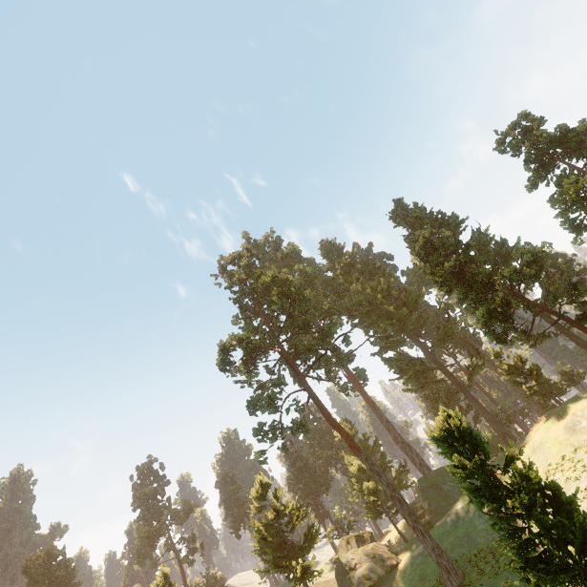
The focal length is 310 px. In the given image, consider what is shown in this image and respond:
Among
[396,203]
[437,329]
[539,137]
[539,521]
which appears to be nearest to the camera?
[539,521]

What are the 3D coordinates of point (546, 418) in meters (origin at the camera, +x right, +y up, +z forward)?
(29.71, -14.70, 35.54)

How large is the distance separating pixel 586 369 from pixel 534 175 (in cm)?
7678

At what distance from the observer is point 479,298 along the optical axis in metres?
27.4

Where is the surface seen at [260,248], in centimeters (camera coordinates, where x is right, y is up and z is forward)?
(-753, 1002, 6818)

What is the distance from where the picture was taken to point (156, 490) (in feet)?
221

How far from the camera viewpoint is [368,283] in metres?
61.3

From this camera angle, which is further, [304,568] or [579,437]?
[304,568]

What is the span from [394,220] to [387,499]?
4645 centimetres

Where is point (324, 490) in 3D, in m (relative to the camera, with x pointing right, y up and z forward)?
(6.19, -40.36, 62.59)

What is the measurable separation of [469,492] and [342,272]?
5135 cm

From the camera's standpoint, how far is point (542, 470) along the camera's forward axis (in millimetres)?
29112

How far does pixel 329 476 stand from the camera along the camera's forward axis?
67.2 m

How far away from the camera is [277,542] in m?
35.9

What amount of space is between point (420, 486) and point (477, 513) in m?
12.2

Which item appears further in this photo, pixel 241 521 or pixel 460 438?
pixel 241 521

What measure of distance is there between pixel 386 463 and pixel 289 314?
105ft

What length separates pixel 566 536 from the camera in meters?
11.2

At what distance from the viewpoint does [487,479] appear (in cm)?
1289

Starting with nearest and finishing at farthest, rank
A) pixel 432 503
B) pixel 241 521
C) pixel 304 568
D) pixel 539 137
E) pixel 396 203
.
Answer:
pixel 539 137 < pixel 304 568 < pixel 432 503 < pixel 396 203 < pixel 241 521

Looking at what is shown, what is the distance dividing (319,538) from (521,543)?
1188 inches

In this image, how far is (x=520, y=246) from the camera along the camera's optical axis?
44.1 metres

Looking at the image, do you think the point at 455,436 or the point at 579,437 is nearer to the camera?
the point at 455,436
